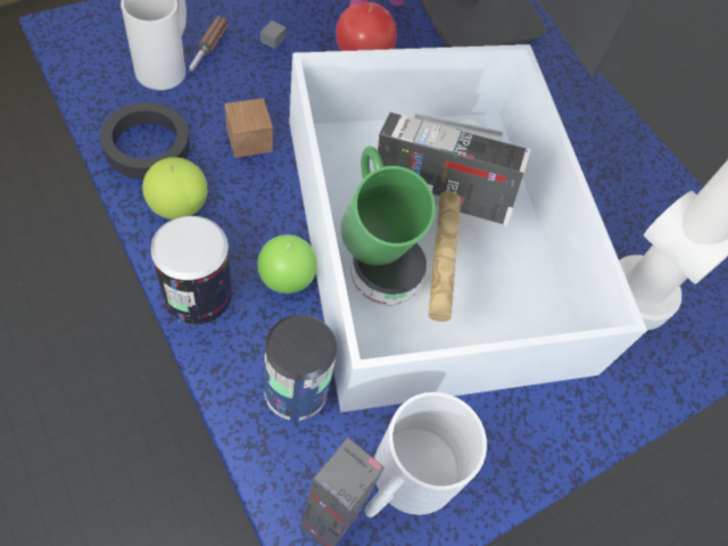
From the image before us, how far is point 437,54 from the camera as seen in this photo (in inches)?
34.34

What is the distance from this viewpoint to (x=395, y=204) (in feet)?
2.678

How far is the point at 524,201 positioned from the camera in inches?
36.27

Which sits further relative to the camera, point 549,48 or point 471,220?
point 549,48

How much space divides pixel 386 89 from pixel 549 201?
0.823ft

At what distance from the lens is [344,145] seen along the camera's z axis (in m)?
0.931

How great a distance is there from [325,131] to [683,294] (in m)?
0.498

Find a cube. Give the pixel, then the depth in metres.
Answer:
(249,127), 0.868 metres

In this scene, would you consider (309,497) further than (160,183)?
No

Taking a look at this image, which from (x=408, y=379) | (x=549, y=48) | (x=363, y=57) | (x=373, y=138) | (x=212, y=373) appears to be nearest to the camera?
(x=408, y=379)

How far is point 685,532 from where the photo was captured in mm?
1403

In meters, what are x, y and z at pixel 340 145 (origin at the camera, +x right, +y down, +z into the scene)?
(-0.030, -0.166, 0.930)

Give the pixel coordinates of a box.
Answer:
[456, 164]

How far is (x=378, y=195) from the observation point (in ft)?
2.658

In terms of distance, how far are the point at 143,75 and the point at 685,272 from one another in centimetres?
69.4

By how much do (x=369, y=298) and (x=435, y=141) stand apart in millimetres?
190

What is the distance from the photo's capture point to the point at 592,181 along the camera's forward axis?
3.139ft

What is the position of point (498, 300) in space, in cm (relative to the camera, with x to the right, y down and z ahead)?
(16.0, 3.3, 84.3)

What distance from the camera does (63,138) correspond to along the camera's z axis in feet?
5.543

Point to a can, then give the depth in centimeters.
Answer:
(298, 366), 64.3 centimeters
